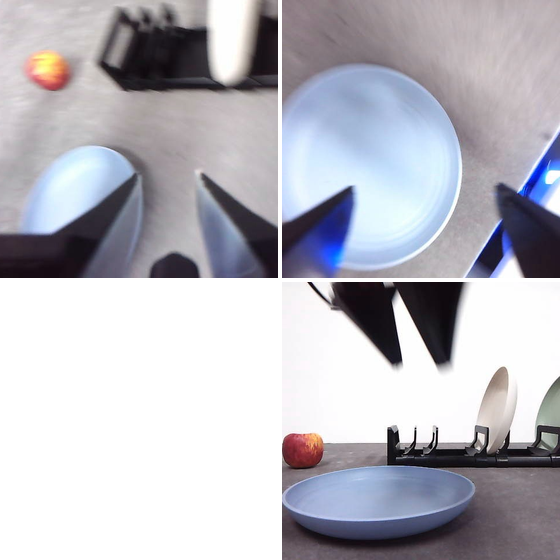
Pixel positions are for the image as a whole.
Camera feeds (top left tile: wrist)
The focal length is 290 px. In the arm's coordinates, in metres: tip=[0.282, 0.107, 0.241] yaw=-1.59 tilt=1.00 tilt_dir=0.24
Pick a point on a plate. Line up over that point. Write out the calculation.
Plate: at (77, 186)
Spot straight below the gripper: (245, 257)
Gap right in the image ≈ -0.244 m
Gap up in the image ≈ 0.113 m
Image right, in the arm's axes = (cos(yaw), sin(yaw)) = (cos(-1.59), sin(-1.59)) = (-0.019, -1.000)
Image up, in the arm's axes = (-sin(yaw), cos(yaw)) = (1.000, -0.019)
Move = gap right * image right + gap up * image up = -0.244 * (-0.019, -1.000) + 0.113 * (1.000, -0.019) = (0.118, 0.242) m
Target = tip + move = (0.282, 0.107) + (0.118, 0.242) = (0.400, 0.349) m
Distance to move = sqrt(0.118^2 + 0.242^2) = 0.269 m
Lined up before moving (within 0.02 m)? 0.269 >= 0.02, so no
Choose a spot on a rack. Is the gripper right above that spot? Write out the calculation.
Rack: at (172, 56)
Spot straight below the gripper: (245, 257)
Gap right in the image ≈ -0.075 m
Gap up in the image ≈ 0.308 m
Image right, in the arm's axes = (cos(yaw), sin(yaw)) = (cos(-1.59), sin(-1.59)) = (-0.019, -1.000)
Image up, in the arm's axes = (-sin(yaw), cos(yaw)) = (1.000, -0.019)
Move = gap right * image right + gap up * image up = -0.075 * (-0.019, -1.000) + 0.308 * (1.000, -0.019) = (0.309, 0.069) m
Target = tip + move = (0.282, 0.107) + (0.309, 0.069) = (0.591, 0.176) m
Distance to move = sqrt(0.309^2 + 0.069^2) = 0.317 m
Lined up (within 0.02 m)? 0.317 >= 0.02, so no
